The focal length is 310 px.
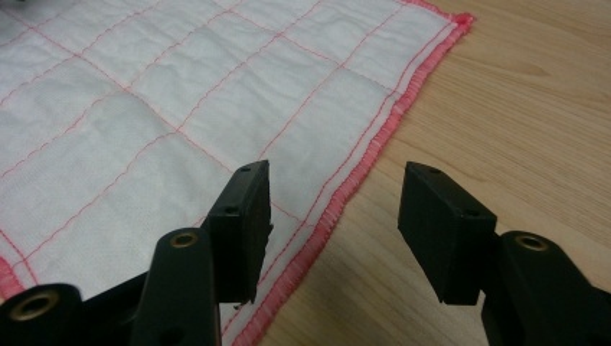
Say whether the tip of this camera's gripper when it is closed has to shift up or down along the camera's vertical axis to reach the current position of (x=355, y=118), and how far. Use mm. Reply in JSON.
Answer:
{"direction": "up", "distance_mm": 35}

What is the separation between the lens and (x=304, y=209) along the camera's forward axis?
14.0 cm

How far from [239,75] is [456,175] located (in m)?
0.130

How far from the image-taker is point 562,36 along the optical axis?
0.670ft

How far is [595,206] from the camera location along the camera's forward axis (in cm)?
13.9

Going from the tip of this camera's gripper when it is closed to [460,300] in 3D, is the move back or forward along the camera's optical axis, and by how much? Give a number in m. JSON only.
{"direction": "back", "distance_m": 0.039}

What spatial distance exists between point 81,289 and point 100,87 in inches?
4.65

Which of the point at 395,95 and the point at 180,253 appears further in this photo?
the point at 395,95

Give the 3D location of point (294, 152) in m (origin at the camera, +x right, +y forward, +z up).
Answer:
(-0.005, 0.156, 0.010)

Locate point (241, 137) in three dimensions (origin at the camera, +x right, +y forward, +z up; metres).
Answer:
(-0.033, 0.161, 0.018)

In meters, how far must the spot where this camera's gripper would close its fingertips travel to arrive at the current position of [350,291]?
0.042

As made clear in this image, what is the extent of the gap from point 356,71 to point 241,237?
0.480 feet

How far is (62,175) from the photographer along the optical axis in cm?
15.0

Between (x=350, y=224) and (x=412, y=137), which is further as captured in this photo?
(x=412, y=137)

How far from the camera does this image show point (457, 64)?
19.1cm

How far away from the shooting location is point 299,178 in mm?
148

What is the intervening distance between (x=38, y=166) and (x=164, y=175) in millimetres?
65

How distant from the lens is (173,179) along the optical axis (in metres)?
0.147

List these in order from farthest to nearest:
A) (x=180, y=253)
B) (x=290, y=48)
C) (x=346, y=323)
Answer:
(x=290, y=48) > (x=346, y=323) > (x=180, y=253)

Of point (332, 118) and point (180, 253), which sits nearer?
point (180, 253)

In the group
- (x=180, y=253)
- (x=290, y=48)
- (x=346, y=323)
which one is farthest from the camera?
(x=290, y=48)

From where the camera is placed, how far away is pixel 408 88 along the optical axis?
0.179 metres

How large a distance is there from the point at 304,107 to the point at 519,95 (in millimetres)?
122

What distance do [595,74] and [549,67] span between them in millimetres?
25

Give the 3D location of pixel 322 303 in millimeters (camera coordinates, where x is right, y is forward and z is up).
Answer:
(7, 119, -50)

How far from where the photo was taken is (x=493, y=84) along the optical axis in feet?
0.595

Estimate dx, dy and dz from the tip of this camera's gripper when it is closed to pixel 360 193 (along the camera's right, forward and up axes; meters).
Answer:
(0.017, 0.032, -0.003)
